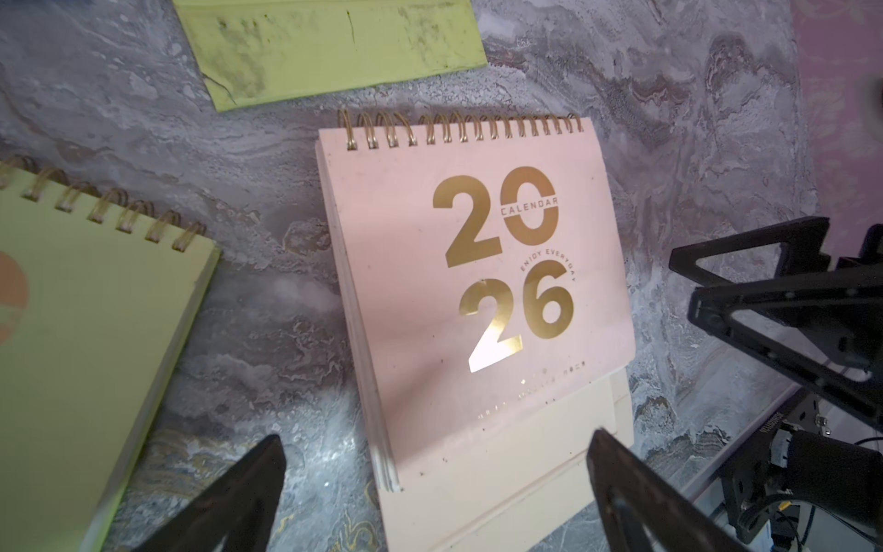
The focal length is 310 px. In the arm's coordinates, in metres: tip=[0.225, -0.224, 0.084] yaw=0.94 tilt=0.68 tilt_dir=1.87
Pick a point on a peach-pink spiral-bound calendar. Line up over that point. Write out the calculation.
Peach-pink spiral-bound calendar: at (470, 205)
Going straight down, the gripper lands at: (405, 411)
Error right in the image: about 0.030 m
Error up in the image: about 0.080 m
Image right, in the arm's axes = (cos(yaw), sin(yaw)) = (cos(0.94), sin(0.94)) = (0.590, 0.808)
Image up, in the arm's axes = (-sin(yaw), cos(yaw)) = (-0.808, 0.590)
Move = error right * image right + error up * image up = 0.030 * (0.590, 0.808) + 0.080 * (-0.808, 0.590) = (-0.047, 0.071) m
Goal = tip + move = (0.225, -0.224) + (-0.047, 0.071) = (0.178, -0.153) m
Length of the move = sqrt((-0.047)^2 + 0.071^2) = 0.085 m
Lined up already (within 0.02 m)? 0.085 >= 0.02, so no
